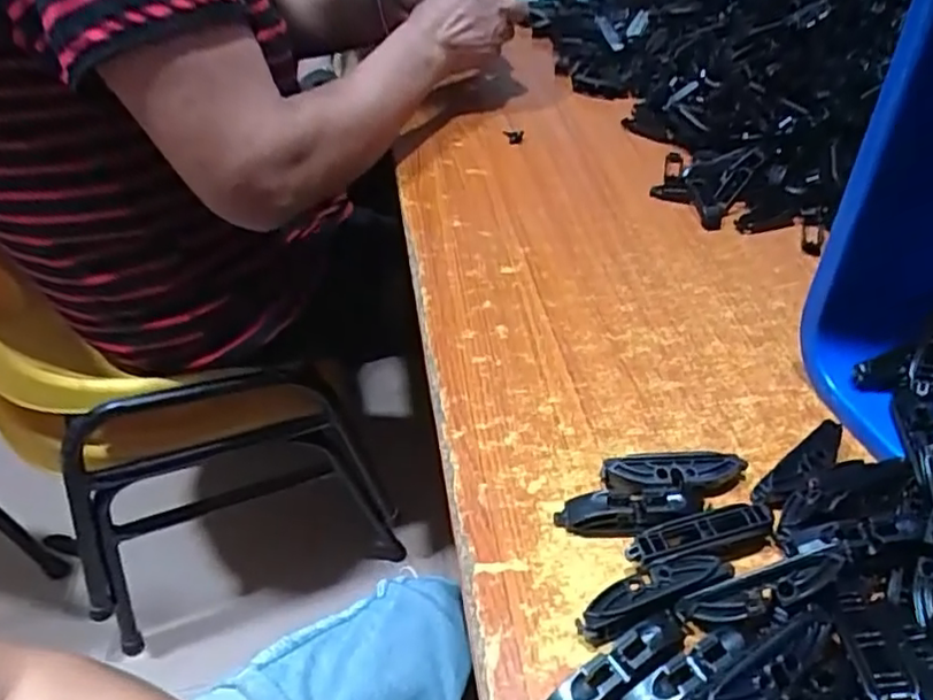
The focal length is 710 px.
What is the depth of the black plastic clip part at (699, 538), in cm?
36.5
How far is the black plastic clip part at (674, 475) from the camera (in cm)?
39.6
